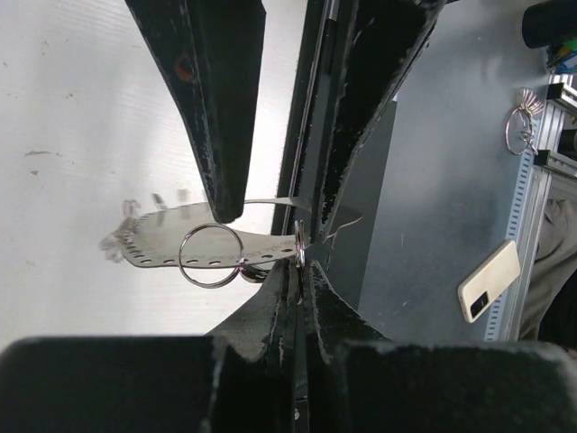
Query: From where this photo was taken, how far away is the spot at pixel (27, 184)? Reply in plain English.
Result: Roughly 0.33 m from the viewpoint.
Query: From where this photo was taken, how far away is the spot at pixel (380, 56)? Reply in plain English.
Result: Roughly 0.08 m from the viewpoint.
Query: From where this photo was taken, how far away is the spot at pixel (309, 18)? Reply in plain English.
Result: Roughly 0.45 m from the viewpoint.
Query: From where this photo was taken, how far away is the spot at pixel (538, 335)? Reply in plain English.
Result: Roughly 0.94 m from the viewpoint.
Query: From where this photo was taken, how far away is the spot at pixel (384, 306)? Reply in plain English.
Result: Roughly 0.56 m from the viewpoint.
